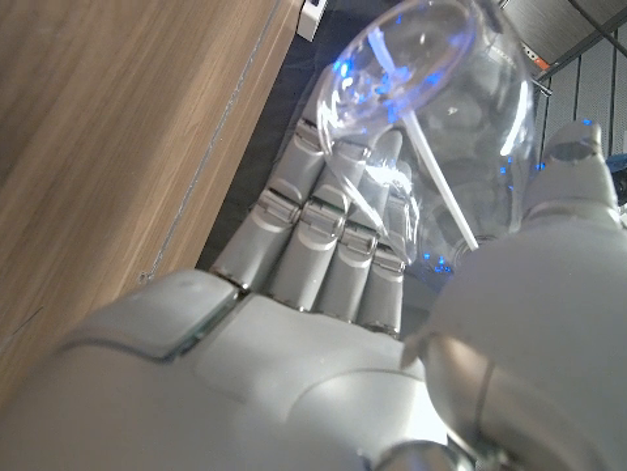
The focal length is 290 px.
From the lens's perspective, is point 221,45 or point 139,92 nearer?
point 139,92

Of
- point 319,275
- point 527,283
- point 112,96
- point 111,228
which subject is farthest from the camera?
point 111,228

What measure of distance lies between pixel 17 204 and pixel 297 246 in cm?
15.7

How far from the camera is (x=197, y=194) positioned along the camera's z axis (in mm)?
486

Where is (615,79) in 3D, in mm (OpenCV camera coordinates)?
(1957, -939, 1638)

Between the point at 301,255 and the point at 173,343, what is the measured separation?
49 millimetres

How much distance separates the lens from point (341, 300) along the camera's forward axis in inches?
4.11

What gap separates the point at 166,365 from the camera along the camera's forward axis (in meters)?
0.062

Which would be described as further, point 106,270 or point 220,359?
point 106,270

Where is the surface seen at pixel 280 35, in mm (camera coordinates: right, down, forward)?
(-66, -398, 662)

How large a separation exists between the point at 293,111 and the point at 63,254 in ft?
2.213

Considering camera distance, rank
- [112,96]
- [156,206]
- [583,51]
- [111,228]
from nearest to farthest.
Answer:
[112,96], [111,228], [156,206], [583,51]

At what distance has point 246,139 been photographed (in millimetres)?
687

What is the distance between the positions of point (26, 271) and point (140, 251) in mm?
158

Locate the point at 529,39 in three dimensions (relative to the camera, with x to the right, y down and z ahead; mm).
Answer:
(1722, -1438, 2124)

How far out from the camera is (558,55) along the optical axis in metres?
2.142

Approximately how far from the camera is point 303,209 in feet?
0.369

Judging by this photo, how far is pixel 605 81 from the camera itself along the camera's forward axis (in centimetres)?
170.0

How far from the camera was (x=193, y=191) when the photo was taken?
1.512 ft

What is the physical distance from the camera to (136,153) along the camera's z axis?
266 millimetres

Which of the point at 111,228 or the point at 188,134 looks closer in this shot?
the point at 111,228

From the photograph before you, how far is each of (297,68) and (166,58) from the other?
26.41 inches

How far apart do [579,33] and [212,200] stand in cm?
289.4
